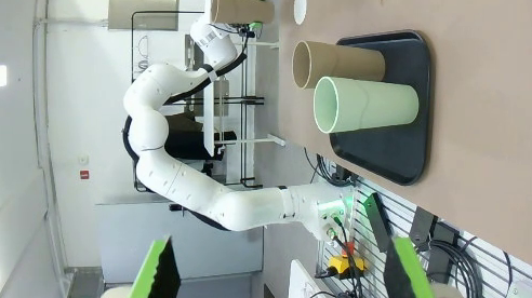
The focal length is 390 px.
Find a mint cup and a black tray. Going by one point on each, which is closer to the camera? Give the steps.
Mint cup: at (347, 104), depth: about 55.0 cm
Black tray: at (393, 152), depth: about 68.0 cm
Depths: 55.0 < 68.0
Closer to the camera: mint cup
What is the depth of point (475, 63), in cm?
47.3
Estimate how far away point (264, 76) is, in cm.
409.8
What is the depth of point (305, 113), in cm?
107.4
